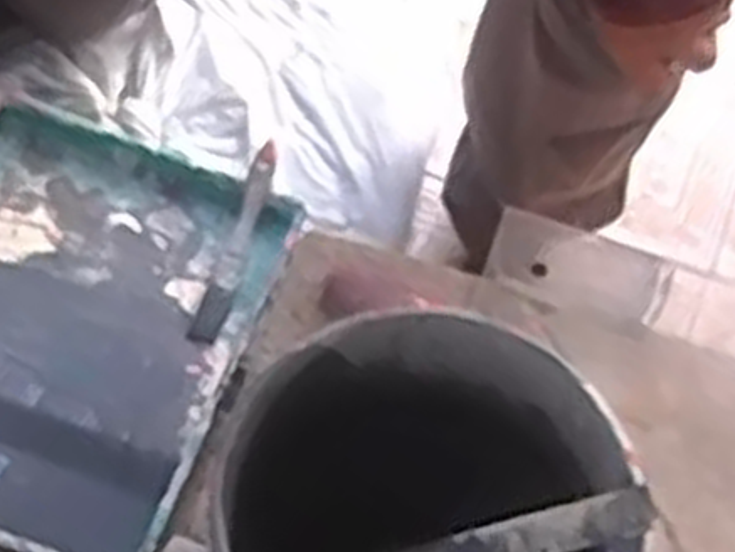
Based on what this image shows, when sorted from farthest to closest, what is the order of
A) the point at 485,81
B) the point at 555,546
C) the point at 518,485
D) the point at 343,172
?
the point at 343,172
the point at 485,81
the point at 518,485
the point at 555,546

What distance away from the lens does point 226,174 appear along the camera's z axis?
3.691ft

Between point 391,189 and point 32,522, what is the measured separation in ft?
1.40

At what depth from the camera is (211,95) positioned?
116.1cm

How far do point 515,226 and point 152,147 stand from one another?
17.08 inches

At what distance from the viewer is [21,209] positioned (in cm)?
110.6

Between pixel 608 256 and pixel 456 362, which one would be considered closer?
pixel 456 362

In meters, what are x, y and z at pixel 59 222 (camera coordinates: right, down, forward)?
(-0.256, -0.044, 1.110)

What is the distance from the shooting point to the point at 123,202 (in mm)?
1123

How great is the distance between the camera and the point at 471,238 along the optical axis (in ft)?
3.75

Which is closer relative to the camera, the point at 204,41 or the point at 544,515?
the point at 544,515

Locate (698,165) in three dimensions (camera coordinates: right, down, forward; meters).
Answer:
(0.315, -0.105, 1.270)

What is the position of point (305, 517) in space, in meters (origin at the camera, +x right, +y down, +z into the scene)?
(-0.036, 0.139, 0.765)

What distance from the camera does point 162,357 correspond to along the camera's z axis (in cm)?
106.4

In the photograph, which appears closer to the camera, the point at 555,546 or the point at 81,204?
the point at 555,546

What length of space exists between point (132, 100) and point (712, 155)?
54.4 centimetres

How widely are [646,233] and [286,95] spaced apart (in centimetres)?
36.6

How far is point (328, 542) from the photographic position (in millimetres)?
752

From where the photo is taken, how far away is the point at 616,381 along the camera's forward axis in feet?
2.47

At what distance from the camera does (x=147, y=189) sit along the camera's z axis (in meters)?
1.13

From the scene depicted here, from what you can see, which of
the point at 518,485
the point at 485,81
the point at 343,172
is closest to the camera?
the point at 518,485

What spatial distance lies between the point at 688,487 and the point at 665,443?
0.03 metres

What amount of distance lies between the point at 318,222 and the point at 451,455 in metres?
0.41
